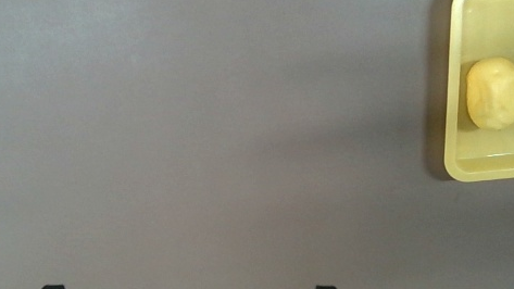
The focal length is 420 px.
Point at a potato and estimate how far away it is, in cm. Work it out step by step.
Pixel: (496, 91)
Opposite edges: (496, 58), (496, 129)
Size in the image = 129 - 58 = 71 px
Actual size ≈ 8.9 cm
Depth = focal length * actual size / size in the image = 420 * 8.9 / 71 = 52.6 cm
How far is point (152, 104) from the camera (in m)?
0.554
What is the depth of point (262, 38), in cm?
53.3
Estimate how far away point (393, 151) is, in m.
0.573
